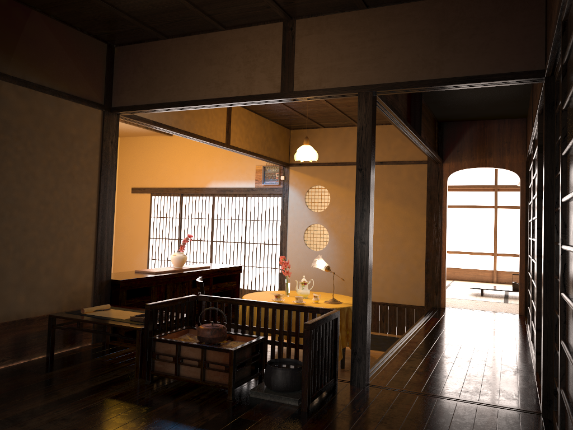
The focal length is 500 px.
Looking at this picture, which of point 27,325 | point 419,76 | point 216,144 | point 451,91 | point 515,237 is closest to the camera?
point 419,76

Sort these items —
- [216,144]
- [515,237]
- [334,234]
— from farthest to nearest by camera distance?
[515,237] → [334,234] → [216,144]

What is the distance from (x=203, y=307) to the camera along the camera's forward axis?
12.6 feet

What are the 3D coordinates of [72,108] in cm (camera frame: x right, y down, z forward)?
(-173, -74, 401)

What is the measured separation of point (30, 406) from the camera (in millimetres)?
2782

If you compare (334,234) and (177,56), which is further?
(334,234)

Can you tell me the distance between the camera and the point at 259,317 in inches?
143

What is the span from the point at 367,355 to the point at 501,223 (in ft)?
40.4

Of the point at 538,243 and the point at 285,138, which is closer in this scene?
the point at 538,243

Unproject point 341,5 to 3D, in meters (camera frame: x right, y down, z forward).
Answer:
(0.38, -1.36, 3.46)

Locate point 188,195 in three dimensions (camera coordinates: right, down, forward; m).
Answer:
(-1.72, -0.10, 8.75)

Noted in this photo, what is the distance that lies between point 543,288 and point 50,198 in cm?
350

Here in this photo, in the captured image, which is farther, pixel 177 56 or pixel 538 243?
pixel 177 56

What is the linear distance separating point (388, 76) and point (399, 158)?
3950 millimetres

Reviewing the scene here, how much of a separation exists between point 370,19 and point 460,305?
16.4 feet

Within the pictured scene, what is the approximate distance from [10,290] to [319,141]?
512 cm

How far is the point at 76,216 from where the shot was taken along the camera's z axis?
4063 mm

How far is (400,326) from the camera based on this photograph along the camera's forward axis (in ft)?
23.1

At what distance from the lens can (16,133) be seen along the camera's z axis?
3.56m

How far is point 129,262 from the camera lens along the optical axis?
9135 millimetres

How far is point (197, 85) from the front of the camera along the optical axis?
4025mm

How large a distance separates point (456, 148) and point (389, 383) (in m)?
4.34

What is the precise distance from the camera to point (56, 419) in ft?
8.58
